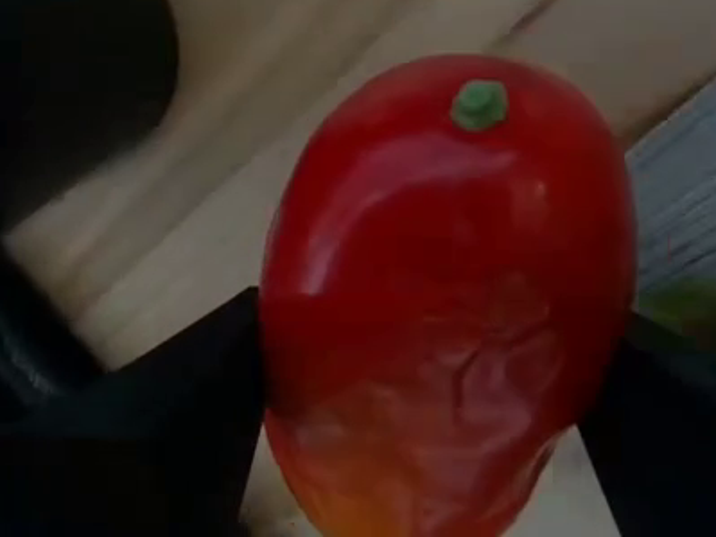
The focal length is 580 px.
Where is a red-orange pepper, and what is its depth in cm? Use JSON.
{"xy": [449, 295], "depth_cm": 7.4}
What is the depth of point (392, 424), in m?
0.082
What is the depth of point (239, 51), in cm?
17.1
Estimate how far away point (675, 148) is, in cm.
14.3
